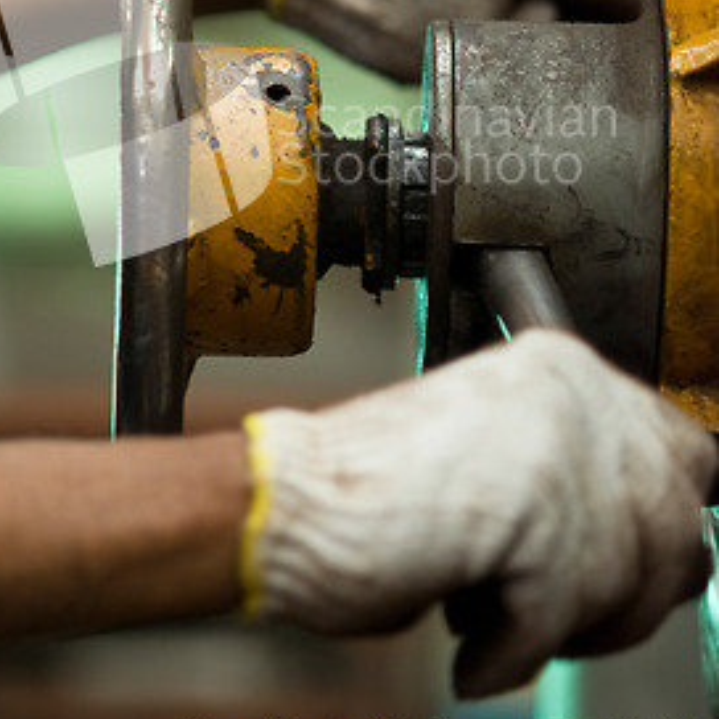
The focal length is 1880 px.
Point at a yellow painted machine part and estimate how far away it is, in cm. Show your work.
Pixel: (252, 204)
Endpoints: (247, 352), (260, 51)
Span in the image = √((260 - 247)² + (352 - 51)²) = 301 px
Physical span ≈ 12.6 cm
Depth = focal length × physical span / span in the image = 1880 × 12.6 / 301 = 78.7 cm
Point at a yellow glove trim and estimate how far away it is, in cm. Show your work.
Pixel: (255, 514)
Endpoints: (252, 617), (257, 413)
Span in the image = √((257 - 252)² + (617 - 413)²) = 204 px
Physical span ≈ 7.3 cm
Depth = focal length × physical span / span in the image = 1880 × 7.3 / 204 = 67.3 cm
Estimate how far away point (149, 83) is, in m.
0.712
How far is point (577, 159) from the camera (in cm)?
79.4
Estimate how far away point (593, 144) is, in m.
0.795
